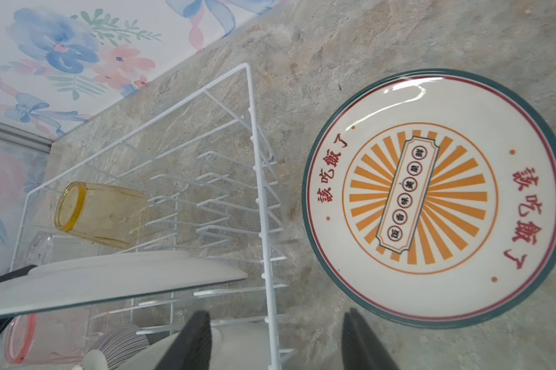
How much farther forward along the tool axis is the rack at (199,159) than the fingertips? Reply in plain English.
Answer: I'd say 34.6 centimetres.
How far forward along the gripper's axis does the plate at (438,180) sit relative to the gripper's fingertips? Reply in plain English.
Answer: Looks like 16.0 centimetres.
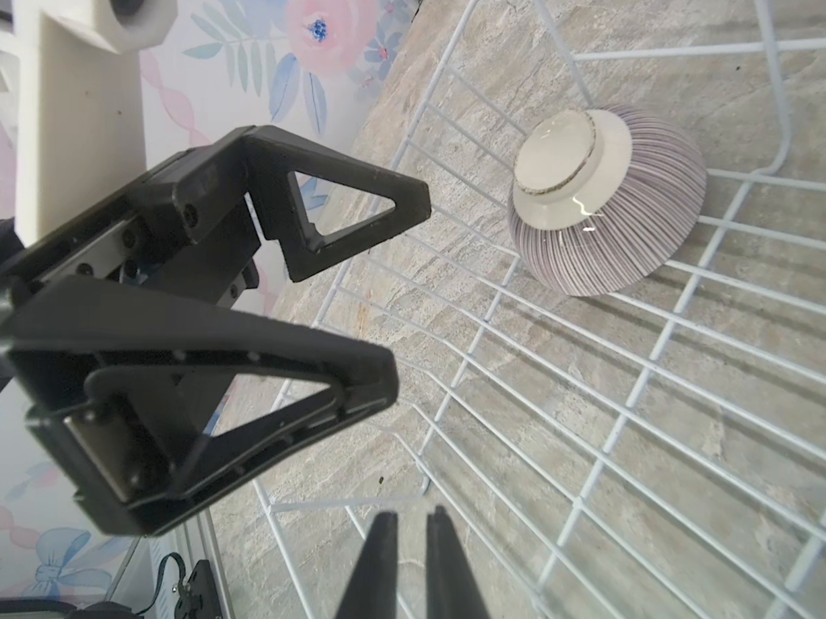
How much farther forward along the tool axis is the round striped bowl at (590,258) than the fingertips? Reply in plain English.
Answer: I'd say 15.3 centimetres.
How far forward along the gripper's axis does the dish rack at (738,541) sit relative to the gripper's fingertips? Reply in plain English.
Answer: Looks like 6.7 centimetres.
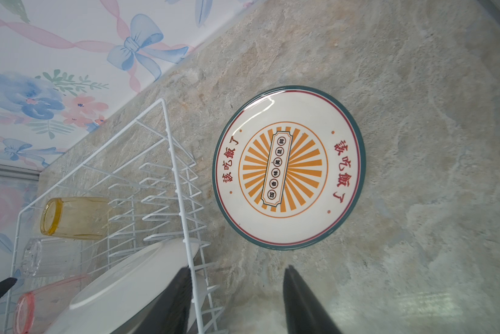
How much farther forward along the tool axis is the plate at (290,170) than the fingertips? Reply in plain English.
Answer: I'd say 17.3 centimetres.
How far forward along the gripper's axis does the rack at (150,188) sit relative to the gripper's fingertips? Reply in plain English.
Answer: Looks like 29.5 centimetres.
